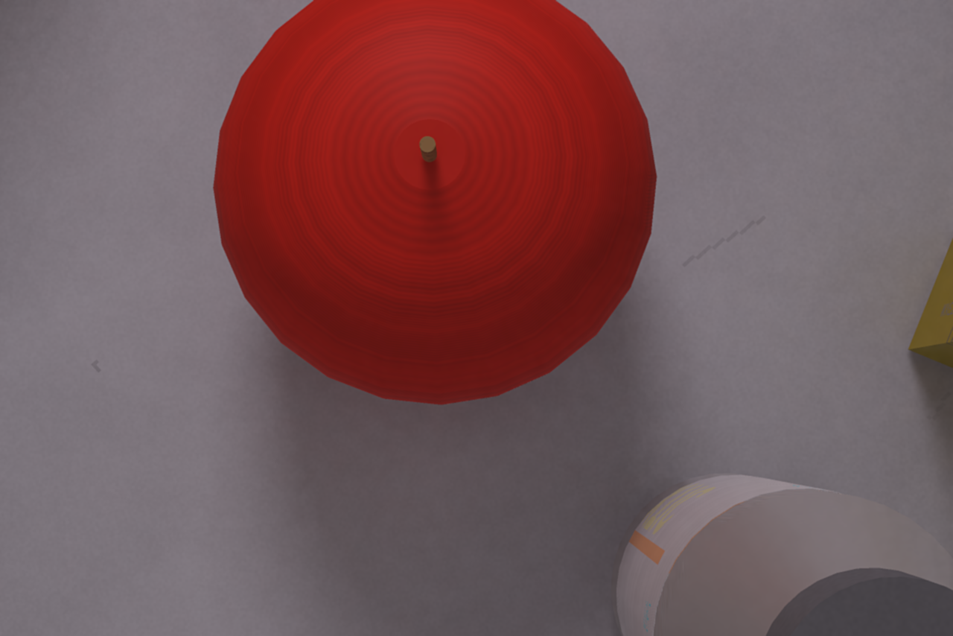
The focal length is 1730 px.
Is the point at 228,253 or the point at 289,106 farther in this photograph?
the point at 228,253

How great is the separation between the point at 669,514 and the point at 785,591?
0.082 meters

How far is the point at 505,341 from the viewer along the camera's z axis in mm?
291

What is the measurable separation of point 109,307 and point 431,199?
0.331 ft

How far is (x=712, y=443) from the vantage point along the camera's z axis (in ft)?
1.150

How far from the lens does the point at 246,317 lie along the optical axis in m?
0.352

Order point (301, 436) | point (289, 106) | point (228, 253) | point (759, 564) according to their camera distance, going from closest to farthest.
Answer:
point (759, 564) < point (289, 106) < point (228, 253) < point (301, 436)

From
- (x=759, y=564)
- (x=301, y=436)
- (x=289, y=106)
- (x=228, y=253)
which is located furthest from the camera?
(x=301, y=436)

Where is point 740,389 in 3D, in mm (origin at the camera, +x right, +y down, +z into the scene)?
(54, 15, 351)

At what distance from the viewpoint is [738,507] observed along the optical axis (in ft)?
0.849

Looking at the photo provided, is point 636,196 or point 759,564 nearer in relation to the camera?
point 759,564

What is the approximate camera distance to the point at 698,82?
355 millimetres

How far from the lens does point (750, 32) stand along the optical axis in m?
0.356

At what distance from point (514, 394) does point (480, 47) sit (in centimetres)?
9.0

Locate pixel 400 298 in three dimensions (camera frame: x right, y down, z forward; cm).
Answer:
(-1.3, -0.3, 28.4)

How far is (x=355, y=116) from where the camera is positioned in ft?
0.925

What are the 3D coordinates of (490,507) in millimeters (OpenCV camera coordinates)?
(3, 38, 350)

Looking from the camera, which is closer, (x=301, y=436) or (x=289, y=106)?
(x=289, y=106)

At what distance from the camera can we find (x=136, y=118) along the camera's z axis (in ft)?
1.165

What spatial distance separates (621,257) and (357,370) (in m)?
0.050

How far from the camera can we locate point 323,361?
0.302 meters

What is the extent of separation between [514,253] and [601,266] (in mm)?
18

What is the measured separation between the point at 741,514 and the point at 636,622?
0.153 ft
